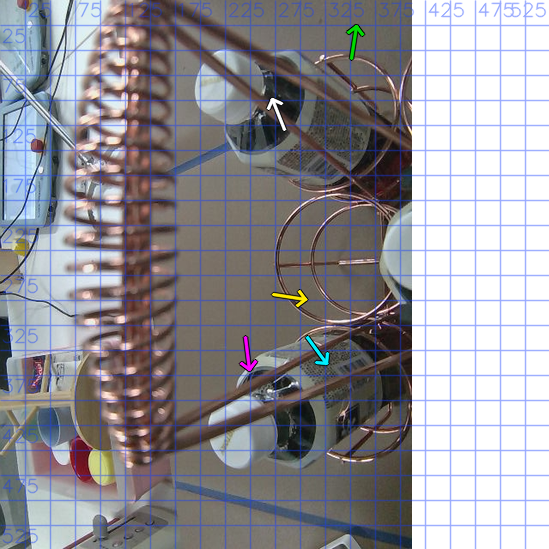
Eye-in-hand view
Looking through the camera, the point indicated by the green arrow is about 35.9 cm away.
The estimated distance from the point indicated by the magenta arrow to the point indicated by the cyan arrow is 4.3 cm.
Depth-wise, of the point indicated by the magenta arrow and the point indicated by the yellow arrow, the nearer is the point indicated by the magenta arrow.
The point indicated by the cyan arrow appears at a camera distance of 22.4 cm.
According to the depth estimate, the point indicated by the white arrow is 20.1 cm from the camera.
